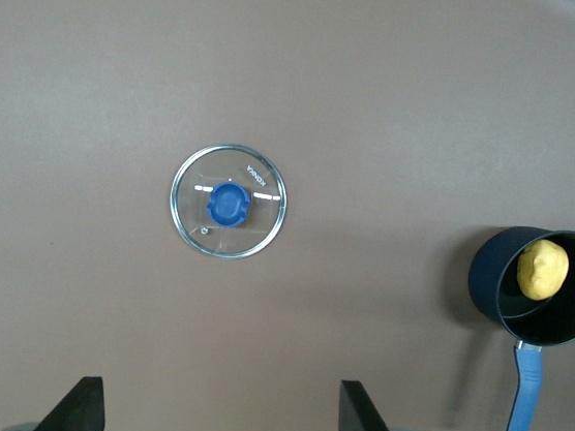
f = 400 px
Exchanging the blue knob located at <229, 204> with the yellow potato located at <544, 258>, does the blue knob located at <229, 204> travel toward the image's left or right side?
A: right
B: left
A
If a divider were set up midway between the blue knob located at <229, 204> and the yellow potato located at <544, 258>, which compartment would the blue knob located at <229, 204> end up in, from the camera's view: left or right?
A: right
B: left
B
